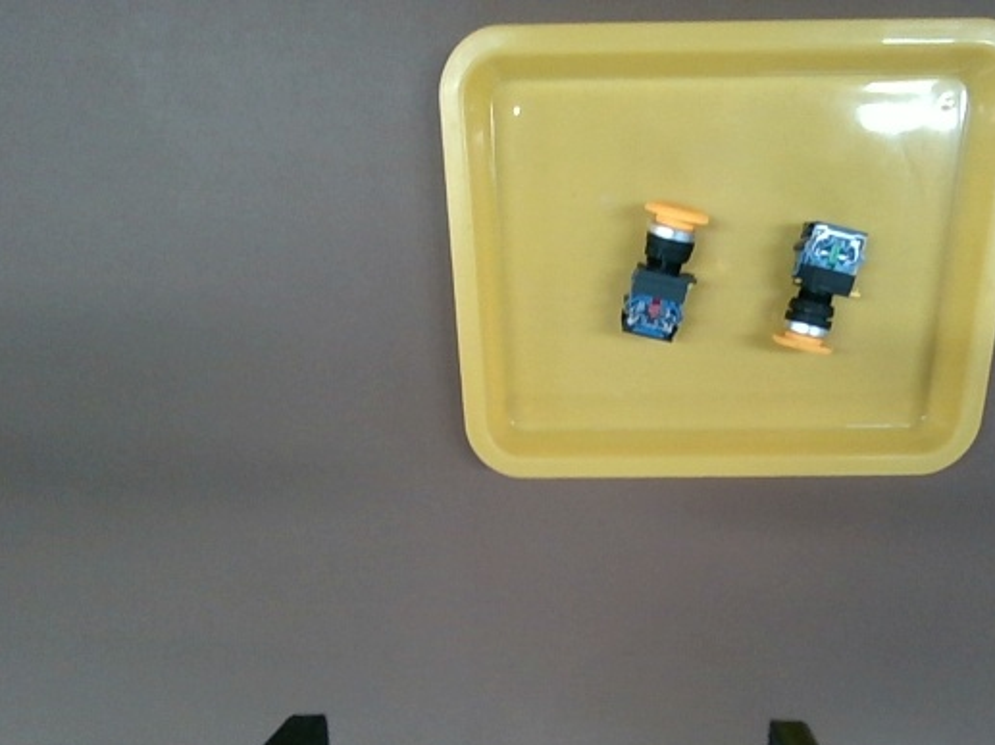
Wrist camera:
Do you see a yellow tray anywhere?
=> Yes.
